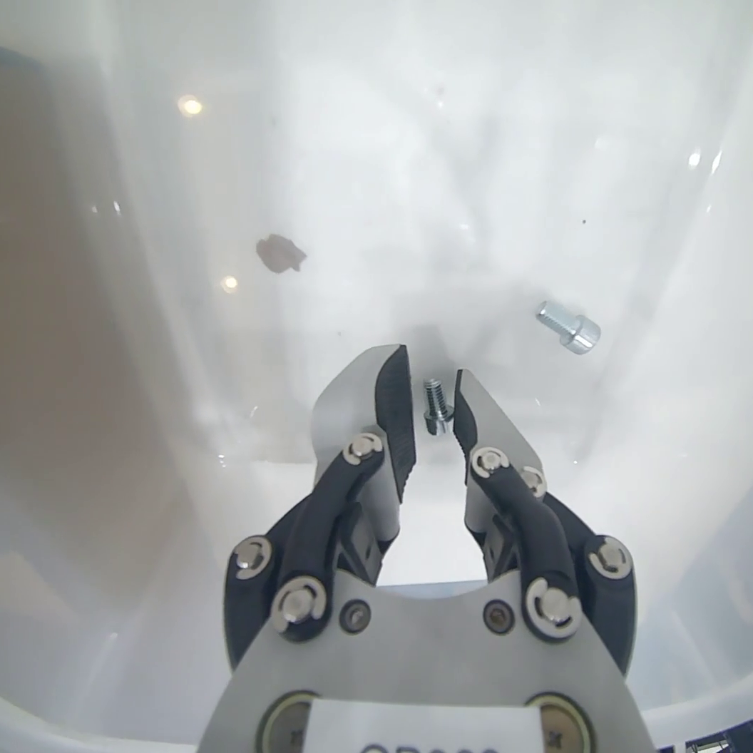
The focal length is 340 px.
Input: Tell me how far into the scene the dark scrap sits, measured from the camera. Measure in metres. Roughly is fine. Digits only.
Output: 0.11
Input: How far away from the viewer does the small steel bolt sit (metres)? Roughly is fine. Digits only.
Output: 0.14
Input: Check whether the width of the dark scrap is under 0.027 meters. Write 1 for yes and 0 for no.
Output: 1
